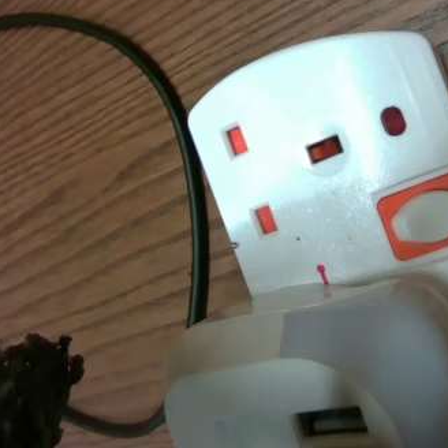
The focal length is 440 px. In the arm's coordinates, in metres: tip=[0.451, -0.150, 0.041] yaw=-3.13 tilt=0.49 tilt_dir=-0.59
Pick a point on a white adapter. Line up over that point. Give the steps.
White adapter: at (344, 175)
Going straight down, the gripper lands at: (275, 362)
Gap right in the picture ≈ 0.008 m
Gap up in the picture ≈ 0.039 m
Picture right, in the arm's axes = (cos(yaw), sin(yaw)) = (cos(-3.13), sin(-3.13)) = (-1.000, -0.012)
Picture up, in the arm's axes = (-sin(yaw), cos(yaw)) = (0.012, -1.000)
Move = gap right × picture right + gap up × picture up = 0.008 × (-1.000, -0.012) + 0.039 × (0.012, -1.000) = (-0.008, -0.039) m
New position = tip + move = (0.451, -0.150) + (-0.008, -0.039) = (0.443, -0.189) m
Length of the move = √((-0.008)² + (-0.039)²) = 0.040 m
Lined up to begin with (within 0.02 m)? 0.040 ≥ 0.02, so no
